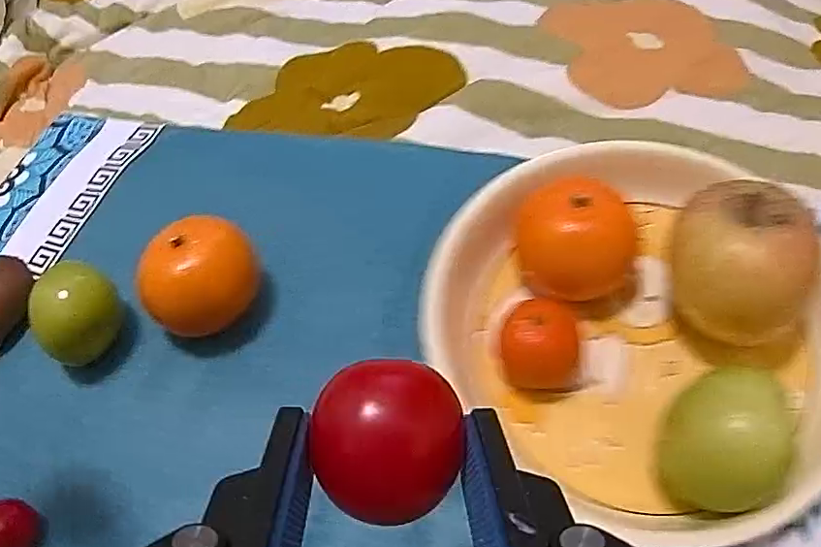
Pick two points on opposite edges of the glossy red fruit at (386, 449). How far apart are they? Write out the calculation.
Real size ≈ 3.2 cm
Opposite edges: (386, 360), (386, 524)
Size in pixels = 524 - 360 = 164 px
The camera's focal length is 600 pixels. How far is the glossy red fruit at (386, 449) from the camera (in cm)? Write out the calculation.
Depth = focal length · real size / size in pixels = 600 · 3.2 / 164 = 11.7 cm
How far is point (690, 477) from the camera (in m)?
0.178
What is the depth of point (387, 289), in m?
0.290
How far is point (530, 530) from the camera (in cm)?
7.8
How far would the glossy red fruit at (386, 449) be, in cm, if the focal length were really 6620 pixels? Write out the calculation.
Depth = focal length · real size / size in pixels = 6620 · 3.2 / 164 = 129.2 cm
